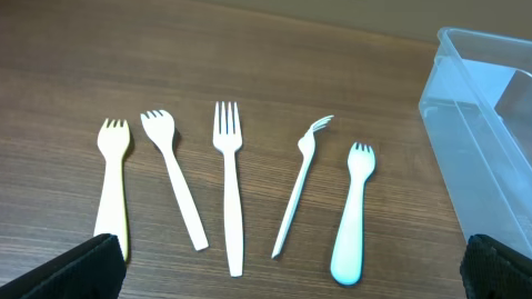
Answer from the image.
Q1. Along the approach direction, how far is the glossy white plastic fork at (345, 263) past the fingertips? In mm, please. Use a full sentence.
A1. Depth-wise, along the approach, the glossy white plastic fork at (345, 263) lies in front of the fingers by 118 millimetres.

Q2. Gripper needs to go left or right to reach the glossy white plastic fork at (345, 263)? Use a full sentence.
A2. Compared with the jaws, the glossy white plastic fork at (345, 263) is off to the right.

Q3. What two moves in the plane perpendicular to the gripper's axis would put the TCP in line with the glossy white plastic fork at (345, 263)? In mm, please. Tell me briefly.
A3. The gripper should go 37 millimetres right and 132 millimetres down.

